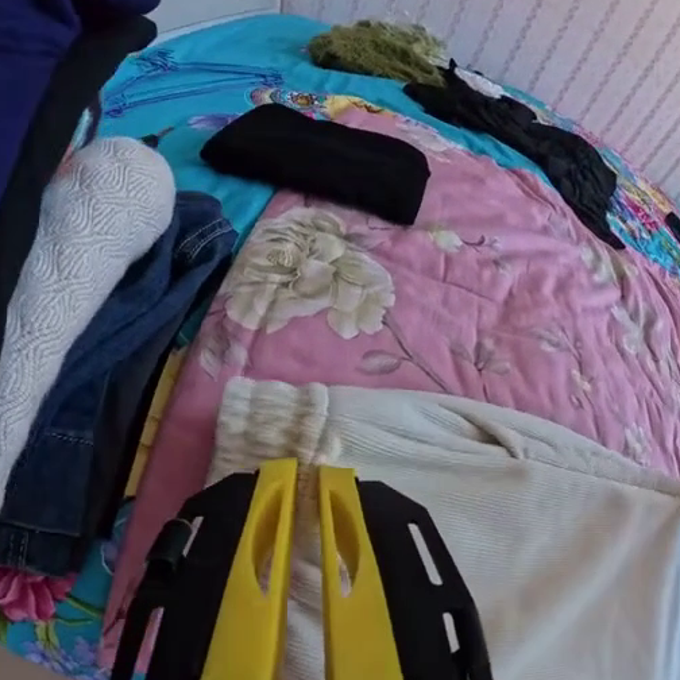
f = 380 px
The distance between the lens and the spot at (586, 262) is 56 centimetres.
Seen from the camera, the spot at (528, 302) lies further off than the spot at (317, 273) by about 7 centimetres.
Depth comparison of the spot at (88, 491) and the spot at (23, 510): the farther is the spot at (88, 491).
The spot at (4, 289) has a depth from the camera of 12 centimetres.
A straight line from the spot at (204, 602) to the spot at (4, 289) would be 14 centimetres long.
The spot at (204, 602) sits 6 centimetres from the camera.
The direct distance between the spot at (317, 273) and the spot at (528, 302) works out to 25 centimetres.
